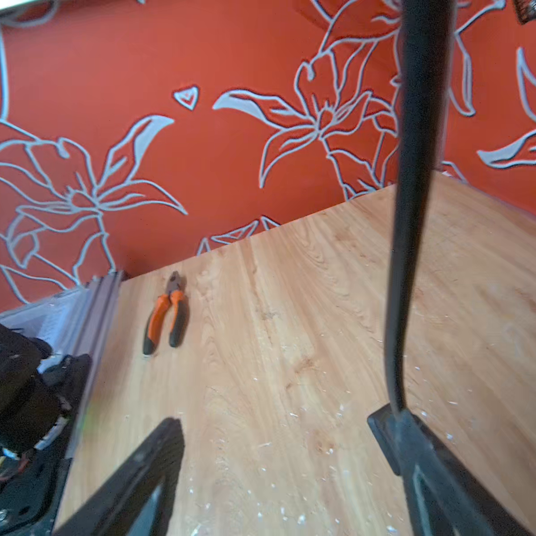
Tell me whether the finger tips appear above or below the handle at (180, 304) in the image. below
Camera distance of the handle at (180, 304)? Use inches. 19.6
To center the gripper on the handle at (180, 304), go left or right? left
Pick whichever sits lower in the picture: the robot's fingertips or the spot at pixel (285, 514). the spot at pixel (285, 514)
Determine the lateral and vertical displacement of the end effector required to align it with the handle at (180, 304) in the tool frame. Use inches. left: 7.4, down: 7.6
